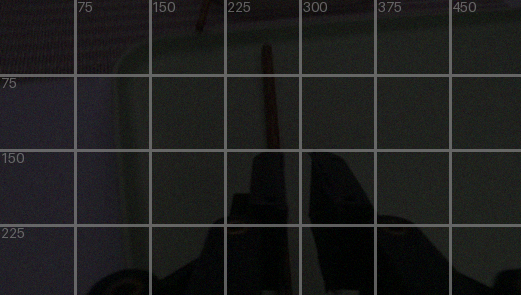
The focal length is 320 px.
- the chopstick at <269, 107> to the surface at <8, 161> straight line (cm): 13.3
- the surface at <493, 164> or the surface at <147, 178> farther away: surface at <493, 164>
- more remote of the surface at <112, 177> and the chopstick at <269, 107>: chopstick at <269, 107>
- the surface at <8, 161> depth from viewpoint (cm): 15.3
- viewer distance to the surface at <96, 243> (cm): 13.4
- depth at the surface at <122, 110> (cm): 16.7
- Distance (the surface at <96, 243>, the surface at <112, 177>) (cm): 3.3
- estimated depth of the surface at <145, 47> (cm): 19.5
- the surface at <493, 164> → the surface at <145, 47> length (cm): 21.5
